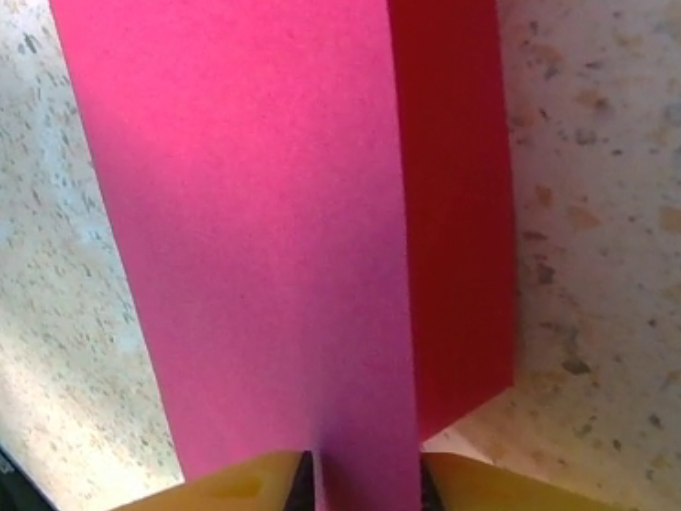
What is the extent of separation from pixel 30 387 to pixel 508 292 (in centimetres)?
27.2

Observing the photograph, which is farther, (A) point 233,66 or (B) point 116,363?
(B) point 116,363

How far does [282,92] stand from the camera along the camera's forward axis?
74 mm

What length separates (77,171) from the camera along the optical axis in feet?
0.530

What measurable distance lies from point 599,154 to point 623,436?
0.033 metres

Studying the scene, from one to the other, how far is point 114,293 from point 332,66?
0.129 m

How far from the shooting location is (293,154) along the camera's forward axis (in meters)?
0.077

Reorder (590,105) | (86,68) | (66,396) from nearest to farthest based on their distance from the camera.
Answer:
(590,105) < (86,68) < (66,396)

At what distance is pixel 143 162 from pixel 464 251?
6.3 cm

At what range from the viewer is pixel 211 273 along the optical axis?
10.9 cm

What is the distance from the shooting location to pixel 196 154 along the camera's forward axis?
0.320 feet

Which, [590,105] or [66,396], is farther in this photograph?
[66,396]

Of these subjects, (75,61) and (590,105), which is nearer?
(590,105)

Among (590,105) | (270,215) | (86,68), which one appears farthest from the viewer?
(86,68)

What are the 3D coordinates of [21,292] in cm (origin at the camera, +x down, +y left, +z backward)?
(1.2, 10.9, -24.5)

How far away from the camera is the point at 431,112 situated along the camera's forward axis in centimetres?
6.4

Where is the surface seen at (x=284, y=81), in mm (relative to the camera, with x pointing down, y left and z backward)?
(-18, 6, -73)

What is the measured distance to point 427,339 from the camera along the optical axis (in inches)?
2.85

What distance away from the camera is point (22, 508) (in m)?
0.411

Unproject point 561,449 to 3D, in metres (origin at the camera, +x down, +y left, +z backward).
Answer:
(0.024, -0.027, -0.089)

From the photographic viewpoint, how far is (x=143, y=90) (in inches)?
4.10

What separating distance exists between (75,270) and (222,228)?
0.108 meters

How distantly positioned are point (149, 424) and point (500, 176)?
0.160 m
